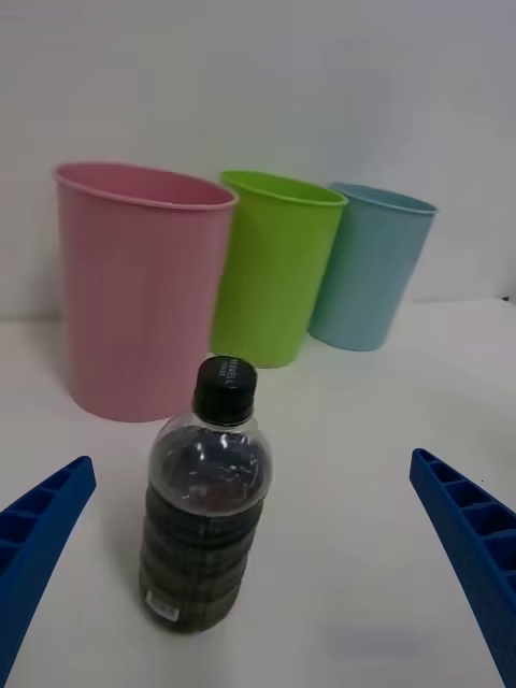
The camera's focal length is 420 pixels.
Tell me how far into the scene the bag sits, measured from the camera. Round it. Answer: I don't see the bag anywhere in the frame.
